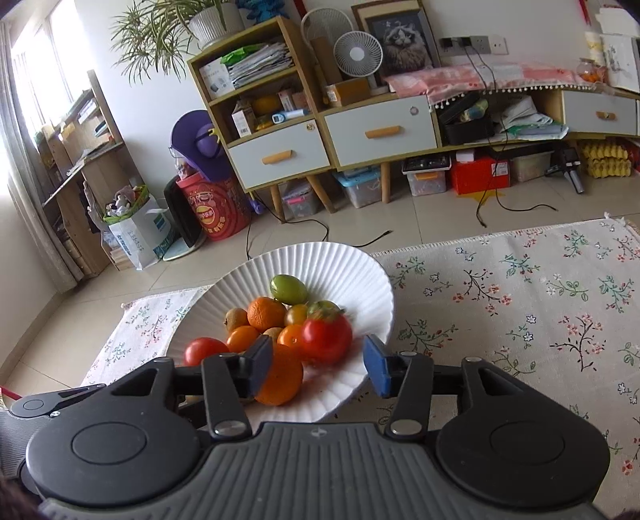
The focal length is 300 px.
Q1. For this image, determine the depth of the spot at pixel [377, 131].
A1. 911 mm

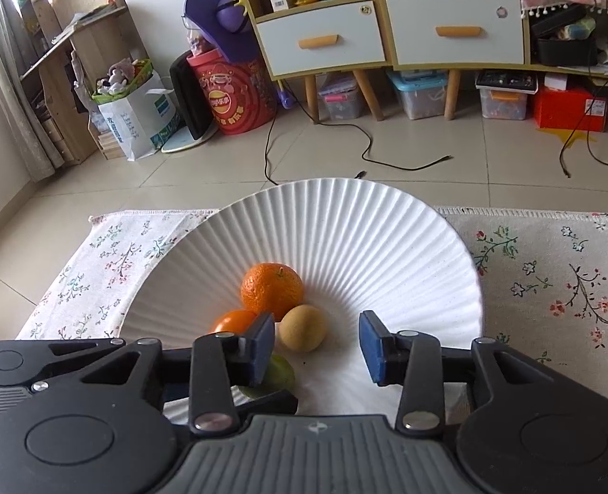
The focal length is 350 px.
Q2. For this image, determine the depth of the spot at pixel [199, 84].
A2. 1182 mm

